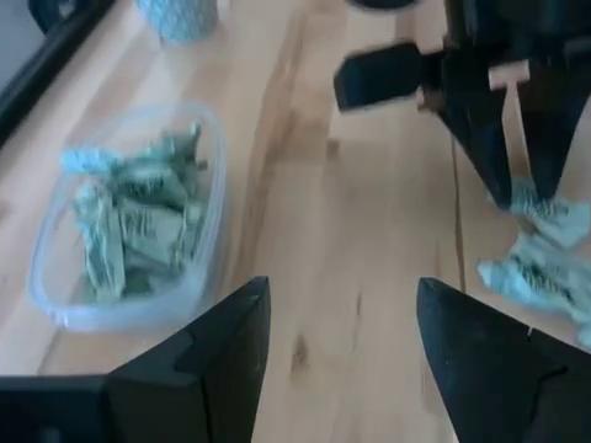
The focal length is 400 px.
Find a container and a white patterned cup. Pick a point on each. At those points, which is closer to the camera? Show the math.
Container: at (166, 307), depth ≈ 19.5 cm
White patterned cup: at (184, 19), depth ≈ 36.2 cm
Comparison: 19.5 < 36.2
Closer: container
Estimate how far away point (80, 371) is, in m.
0.213
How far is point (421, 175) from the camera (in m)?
0.258
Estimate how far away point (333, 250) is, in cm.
23.5
